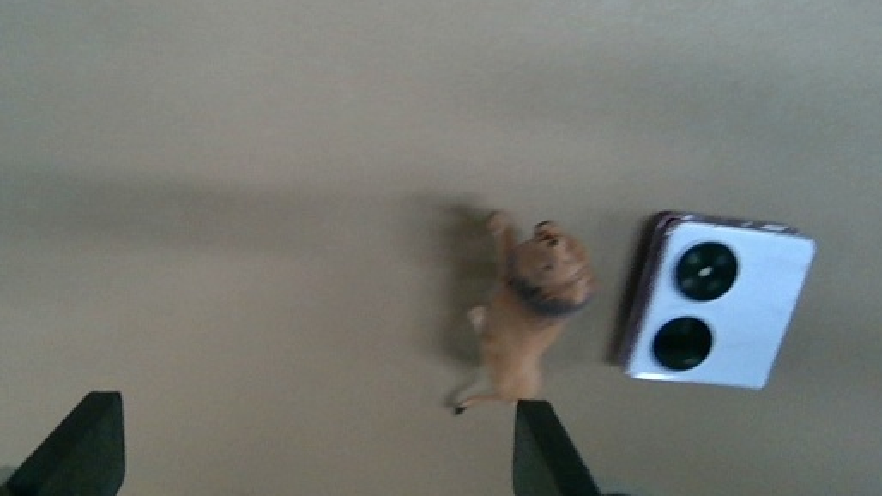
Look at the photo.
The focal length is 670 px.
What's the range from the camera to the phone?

About 313 mm.

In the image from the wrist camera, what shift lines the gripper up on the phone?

Adjust 180 mm right and 6 mm up.

